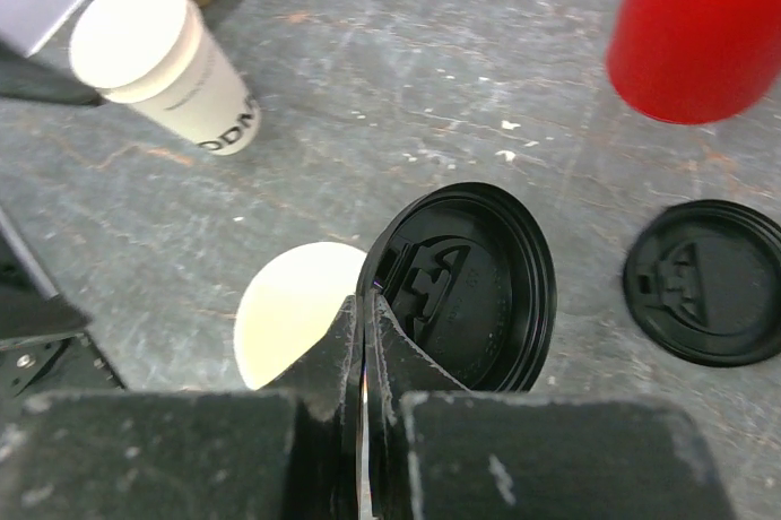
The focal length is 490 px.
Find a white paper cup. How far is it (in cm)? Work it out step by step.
Location: (148, 57)
Edge pixels: (147, 116), (200, 13)
Size in the image = √((200 − 147)² + (116 − 13)²) = 116 px
Actual size ≈ 8.0 cm
Distance = focal length × actual size ÷ size in the image = 490 × 8.0 ÷ 116 = 33.8 cm
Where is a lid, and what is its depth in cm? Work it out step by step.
Location: (717, 274)
Edge pixels: (672, 353), (766, 217)
Size in the image = √((766 − 672)² + (353 − 217)²) = 165 px
Actual size ≈ 9.3 cm
Distance = focal length × actual size ÷ size in the image = 490 × 9.3 ÷ 165 = 27.6 cm
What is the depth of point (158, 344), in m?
0.396
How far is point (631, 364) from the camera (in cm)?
29.5
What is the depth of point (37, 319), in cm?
18.0
